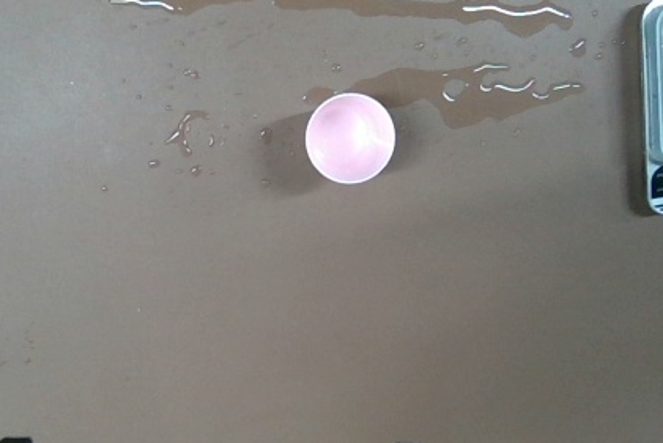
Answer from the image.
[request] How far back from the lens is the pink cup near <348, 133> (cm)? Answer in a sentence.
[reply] From the lens, the pink cup near <348, 133> is about 59.0 centimeters away.
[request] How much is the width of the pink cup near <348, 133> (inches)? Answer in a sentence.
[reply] Side to side, the width of the pink cup near <348, 133> is about 3.3 inches.
